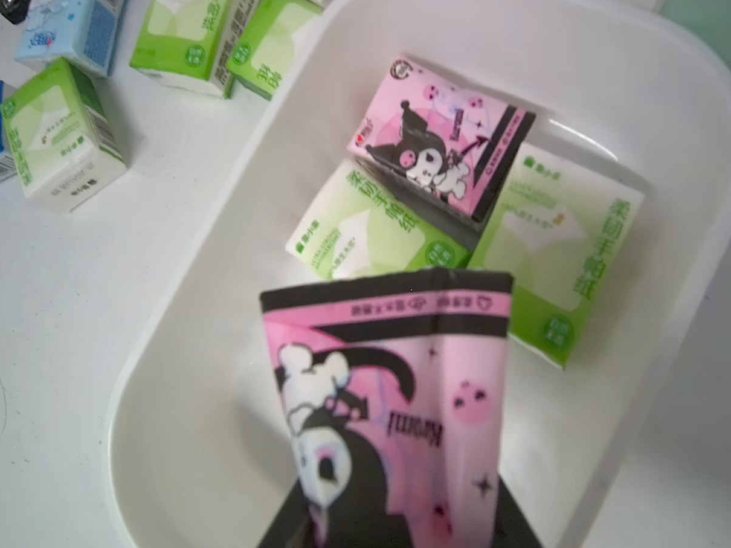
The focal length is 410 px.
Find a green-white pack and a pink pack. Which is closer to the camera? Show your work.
Green-white pack: pixel (563, 213), depth ≈ 16.6 cm
Pink pack: pixel (389, 349), depth ≈ 6.4 cm
Compare the depths: 6.4 < 16.6
Closer: pink pack
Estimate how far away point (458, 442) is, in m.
0.064
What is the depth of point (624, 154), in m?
0.183
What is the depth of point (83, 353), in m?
0.242
